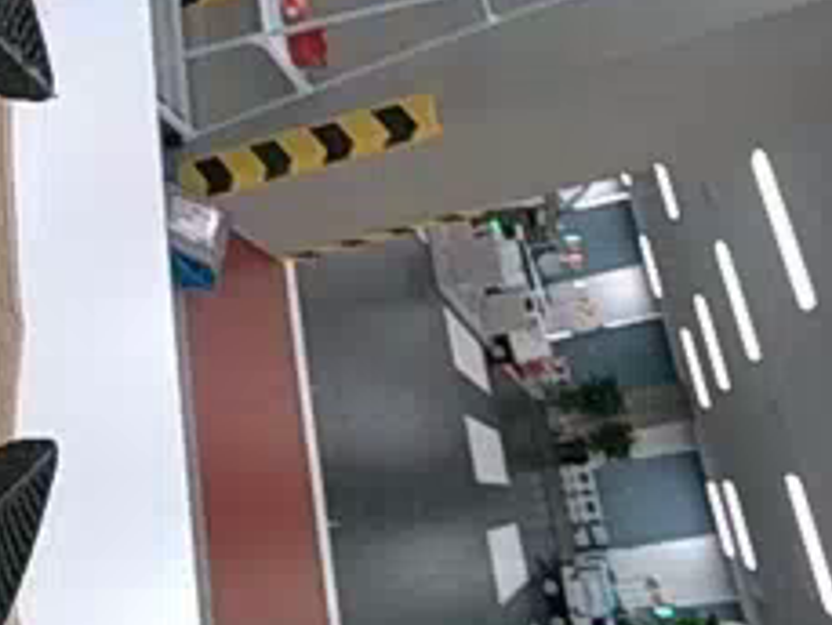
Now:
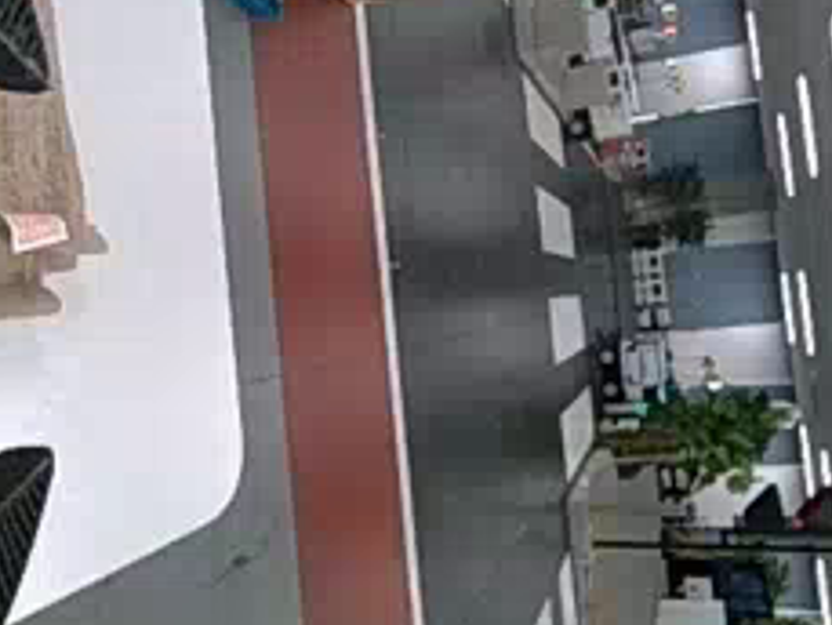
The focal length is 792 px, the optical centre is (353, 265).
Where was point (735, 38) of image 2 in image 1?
[633, 259]
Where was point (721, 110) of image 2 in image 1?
[629, 325]
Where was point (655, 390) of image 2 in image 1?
[604, 621]
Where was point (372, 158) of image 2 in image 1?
[306, 410]
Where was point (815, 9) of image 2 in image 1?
[701, 236]
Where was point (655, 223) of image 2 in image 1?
[581, 438]
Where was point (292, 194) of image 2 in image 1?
[227, 461]
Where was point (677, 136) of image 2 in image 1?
[592, 351]
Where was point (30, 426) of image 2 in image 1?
out of view
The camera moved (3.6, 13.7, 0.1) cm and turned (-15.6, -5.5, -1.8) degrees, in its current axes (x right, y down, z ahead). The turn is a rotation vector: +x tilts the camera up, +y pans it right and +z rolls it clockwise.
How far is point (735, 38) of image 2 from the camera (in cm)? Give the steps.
In image 1: (633, 259)
Lens distortion: small
Without the rotation = (633, 259) rotated by (15.6, 5.5, 1.8) degrees = (739, 43)
Shift in y = 43 − 38 = 5 px, too small to triangulate
Depth by eye ≈ 1253.1 cm
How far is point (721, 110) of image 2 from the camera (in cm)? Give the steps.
In image 1: (629, 325)
Lens distortion: small
Without the rotation = (629, 325) rotated by (15.6, 5.5, 1.8) degrees = (724, 116)
Shift in y = 116 − 110 = 6 px, too small to triangulate
Depth by eye ≈ 1343.4 cm
